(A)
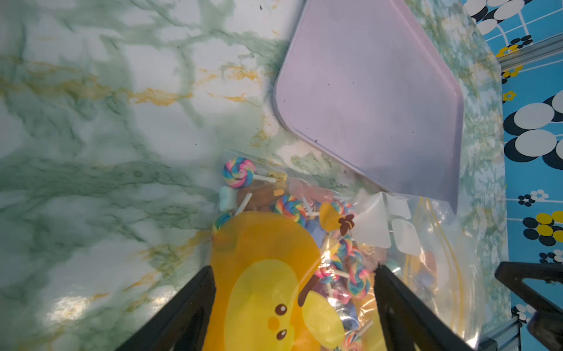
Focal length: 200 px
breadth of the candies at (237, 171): 2.6 cm
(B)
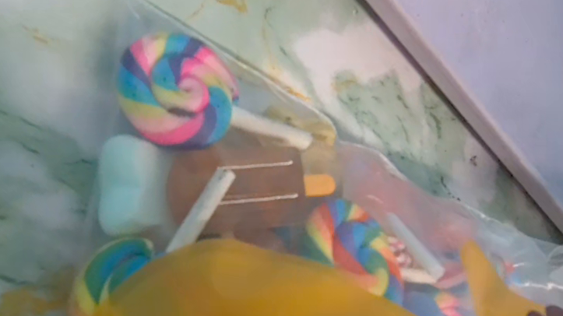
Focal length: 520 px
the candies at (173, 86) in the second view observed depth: 10.8 cm
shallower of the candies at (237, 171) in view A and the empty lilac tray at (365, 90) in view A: the candies
